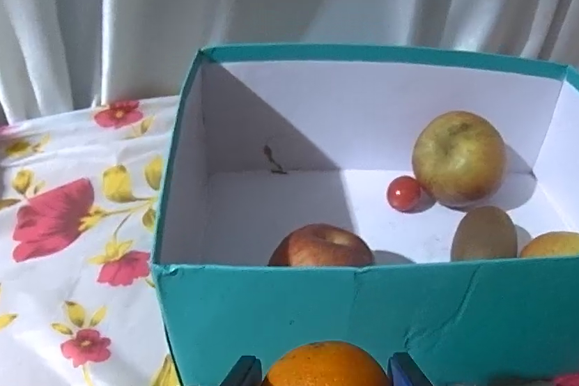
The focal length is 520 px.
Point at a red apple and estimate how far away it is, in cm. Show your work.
Position in the image: (320, 249)
Edges: (278, 245), (367, 245)
Size in pixels = 367 - 278 = 89 px
True size ≈ 5.0 cm
Distance from the camera = focal length * true size / size in pixels = 520 * 5.0 / 89 = 29.2 cm
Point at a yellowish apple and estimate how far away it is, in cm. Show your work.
Position in the image: (458, 158)
Edges: (427, 125), (494, 192)
Size in pixels = sqrt((494 - 427)^2 + (192 - 125)^2) = 95 px
True size ≈ 6.9 cm
Distance from the camera = focal length * true size / size in pixels = 520 * 6.9 / 95 = 37.8 cm
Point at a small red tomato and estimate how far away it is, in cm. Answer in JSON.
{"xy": [404, 193], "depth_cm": 37.2}
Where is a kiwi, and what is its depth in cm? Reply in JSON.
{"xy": [484, 233], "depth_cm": 32.2}
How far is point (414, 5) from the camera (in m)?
0.485
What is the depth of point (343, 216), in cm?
37.5
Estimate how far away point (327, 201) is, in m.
0.386
